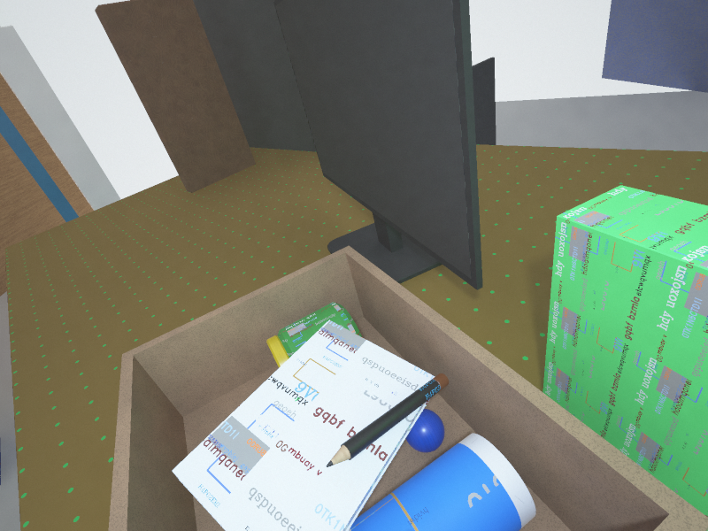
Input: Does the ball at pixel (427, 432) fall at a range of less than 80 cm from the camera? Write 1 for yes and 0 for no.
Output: 1
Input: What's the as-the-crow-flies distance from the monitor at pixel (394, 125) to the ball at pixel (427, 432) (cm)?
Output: 34.1 cm
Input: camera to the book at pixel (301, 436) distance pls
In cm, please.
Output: 29.8 cm
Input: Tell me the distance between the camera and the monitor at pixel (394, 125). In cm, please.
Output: 43.7 cm
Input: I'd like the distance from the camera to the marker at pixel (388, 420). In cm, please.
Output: 28.2 cm
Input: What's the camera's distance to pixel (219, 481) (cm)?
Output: 27.3 cm
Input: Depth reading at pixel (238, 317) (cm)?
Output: 44.8 cm
